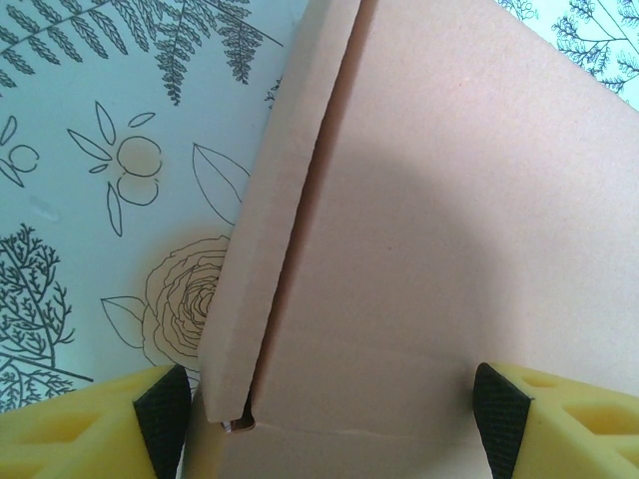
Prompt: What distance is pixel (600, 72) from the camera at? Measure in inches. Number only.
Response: 6.6

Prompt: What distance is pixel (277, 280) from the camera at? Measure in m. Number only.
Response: 0.074

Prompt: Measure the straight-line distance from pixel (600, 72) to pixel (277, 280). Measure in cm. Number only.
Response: 17.9

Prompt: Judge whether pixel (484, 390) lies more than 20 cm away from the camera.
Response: No

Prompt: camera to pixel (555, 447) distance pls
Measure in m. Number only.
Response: 0.063

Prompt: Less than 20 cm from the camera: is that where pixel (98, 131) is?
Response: Yes

